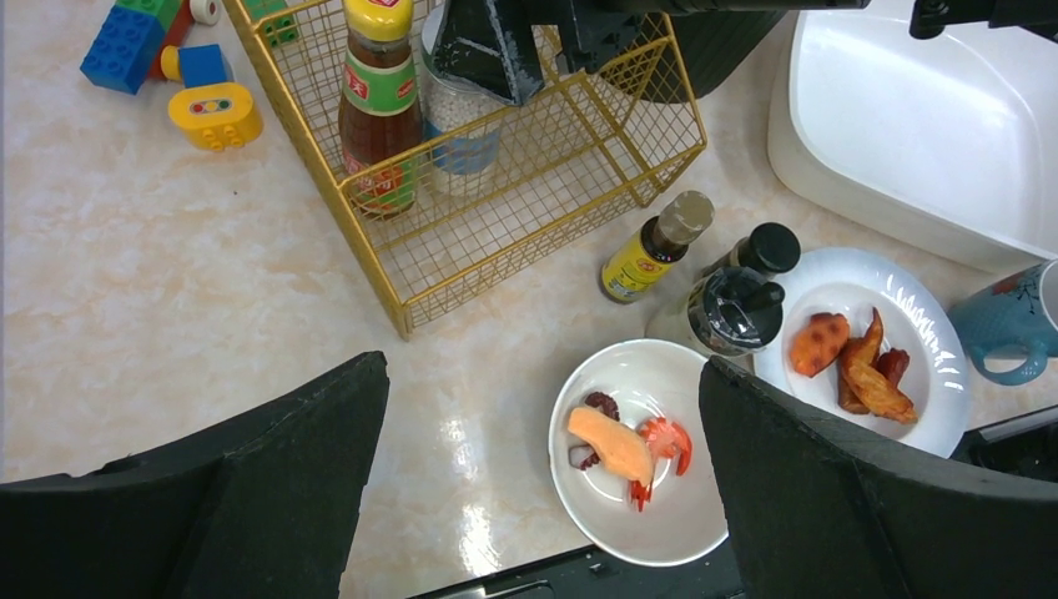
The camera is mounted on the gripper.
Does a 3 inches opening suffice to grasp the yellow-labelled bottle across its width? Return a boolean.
true

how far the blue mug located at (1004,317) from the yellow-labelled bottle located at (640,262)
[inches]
13.5 inches

